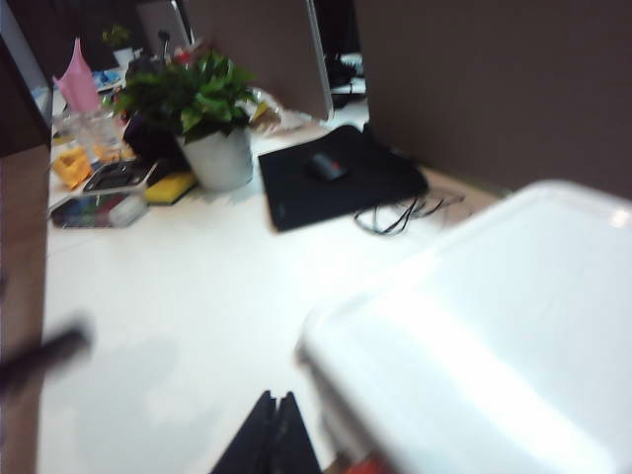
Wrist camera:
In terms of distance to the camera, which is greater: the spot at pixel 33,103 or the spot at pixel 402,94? I think the spot at pixel 33,103.
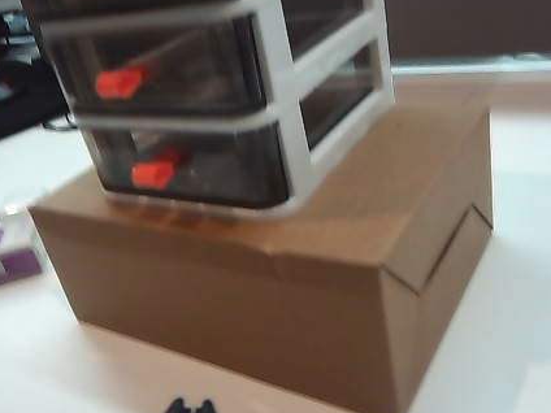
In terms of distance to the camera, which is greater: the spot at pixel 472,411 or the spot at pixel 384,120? I think the spot at pixel 384,120.
